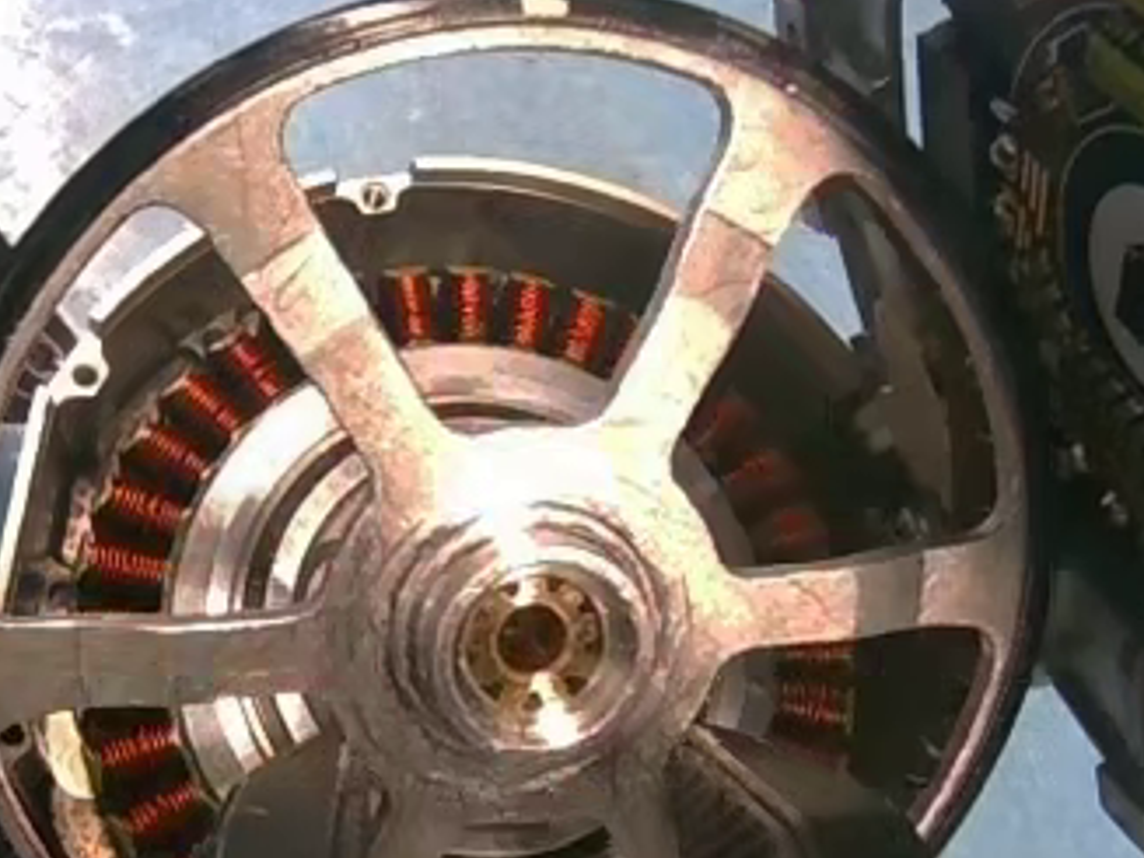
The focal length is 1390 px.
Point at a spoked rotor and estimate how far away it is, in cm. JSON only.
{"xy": [306, 495], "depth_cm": 11.8}
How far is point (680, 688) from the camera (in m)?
0.096
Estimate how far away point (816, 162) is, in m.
0.095
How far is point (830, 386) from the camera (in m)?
0.119
